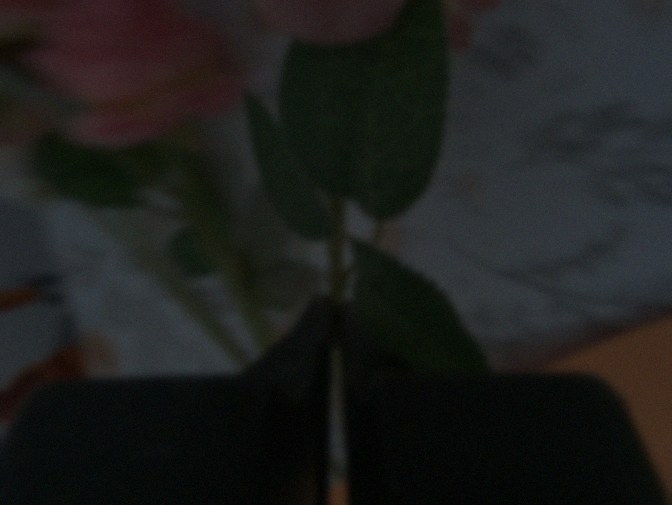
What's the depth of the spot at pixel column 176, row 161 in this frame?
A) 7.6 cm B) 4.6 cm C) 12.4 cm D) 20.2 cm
D

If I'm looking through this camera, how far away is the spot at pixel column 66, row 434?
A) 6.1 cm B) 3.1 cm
B

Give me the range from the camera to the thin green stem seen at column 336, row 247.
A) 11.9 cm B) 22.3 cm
A

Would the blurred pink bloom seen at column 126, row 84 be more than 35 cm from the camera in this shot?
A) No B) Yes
A

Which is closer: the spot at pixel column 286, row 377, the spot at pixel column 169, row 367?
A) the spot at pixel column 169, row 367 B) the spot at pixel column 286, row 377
B

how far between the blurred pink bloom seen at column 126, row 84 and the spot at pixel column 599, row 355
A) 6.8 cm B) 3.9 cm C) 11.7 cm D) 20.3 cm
D

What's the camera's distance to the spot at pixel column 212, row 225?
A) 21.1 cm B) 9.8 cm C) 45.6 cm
A

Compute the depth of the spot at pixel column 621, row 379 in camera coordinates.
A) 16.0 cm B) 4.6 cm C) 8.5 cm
A

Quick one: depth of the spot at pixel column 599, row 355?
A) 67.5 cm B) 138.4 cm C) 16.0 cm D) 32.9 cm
C

